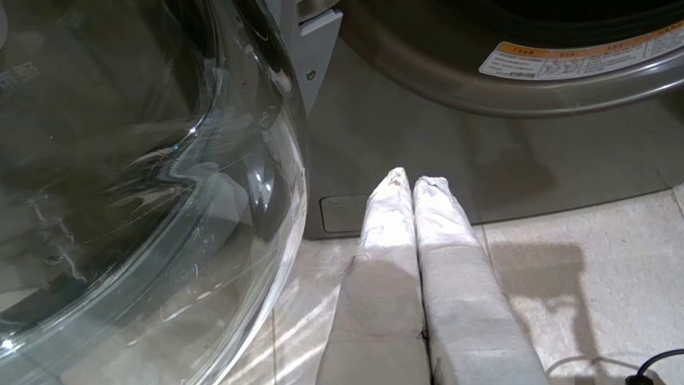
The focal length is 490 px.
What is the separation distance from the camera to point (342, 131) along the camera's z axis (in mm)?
503

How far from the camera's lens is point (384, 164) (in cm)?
56.2

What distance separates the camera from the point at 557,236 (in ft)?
2.45

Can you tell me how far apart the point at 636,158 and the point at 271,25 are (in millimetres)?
567

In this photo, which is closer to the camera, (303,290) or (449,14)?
(449,14)

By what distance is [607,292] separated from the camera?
0.70 m

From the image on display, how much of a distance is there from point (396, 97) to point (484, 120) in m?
0.11

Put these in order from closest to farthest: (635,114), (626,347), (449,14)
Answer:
(449,14) → (635,114) → (626,347)

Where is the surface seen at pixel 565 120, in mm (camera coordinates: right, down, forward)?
(245, -79, 531)

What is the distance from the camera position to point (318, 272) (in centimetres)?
72.8

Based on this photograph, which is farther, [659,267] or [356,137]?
[659,267]

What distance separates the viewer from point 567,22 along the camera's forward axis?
0.47 metres

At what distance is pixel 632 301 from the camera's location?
27.35 inches

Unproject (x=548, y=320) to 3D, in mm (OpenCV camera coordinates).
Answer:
(300, 185, 686)

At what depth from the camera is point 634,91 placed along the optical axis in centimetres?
50.9

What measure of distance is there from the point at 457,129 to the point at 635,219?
1.426 feet

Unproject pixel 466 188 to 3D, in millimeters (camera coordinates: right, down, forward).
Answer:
(164, -5, 640)

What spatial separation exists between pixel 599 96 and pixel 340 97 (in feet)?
0.92

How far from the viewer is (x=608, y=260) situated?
72.6 centimetres

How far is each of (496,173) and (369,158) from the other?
0.582 feet

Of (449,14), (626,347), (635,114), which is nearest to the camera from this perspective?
(449,14)

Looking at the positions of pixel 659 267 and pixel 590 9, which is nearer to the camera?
pixel 590 9

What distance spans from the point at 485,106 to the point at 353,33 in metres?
0.17
